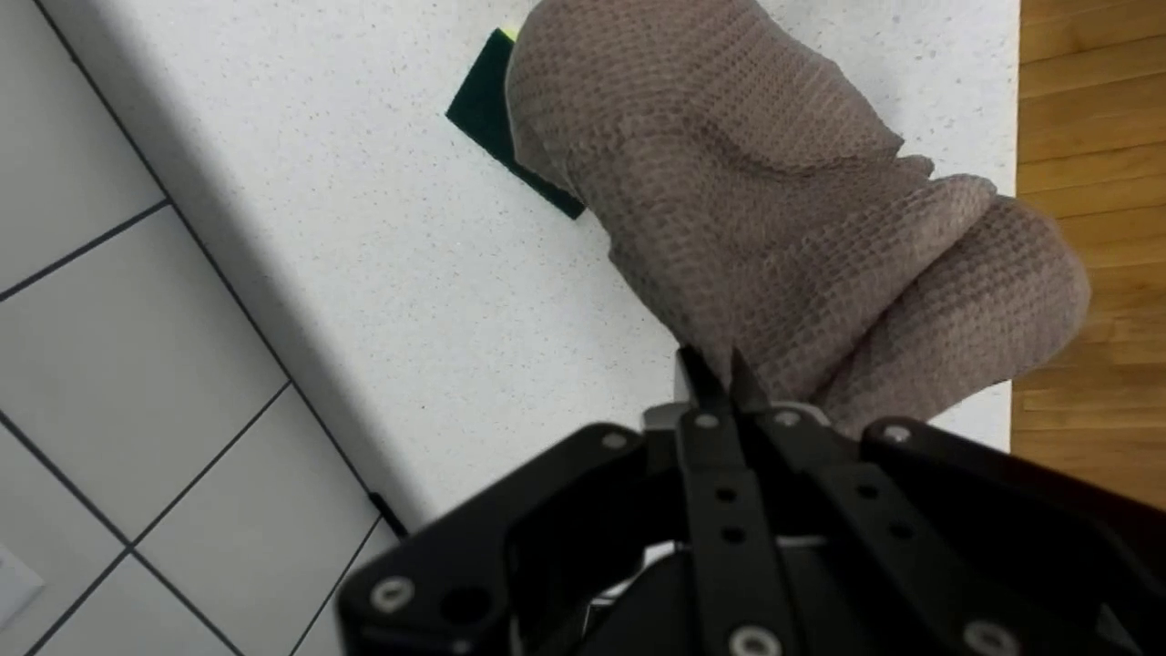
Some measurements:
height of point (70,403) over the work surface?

~167 mm

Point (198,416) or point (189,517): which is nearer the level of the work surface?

point (198,416)

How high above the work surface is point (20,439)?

~206 mm

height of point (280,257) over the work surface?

~0 mm

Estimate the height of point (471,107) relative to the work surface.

~16 mm

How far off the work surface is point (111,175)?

~33 mm

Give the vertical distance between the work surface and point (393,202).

~0 mm

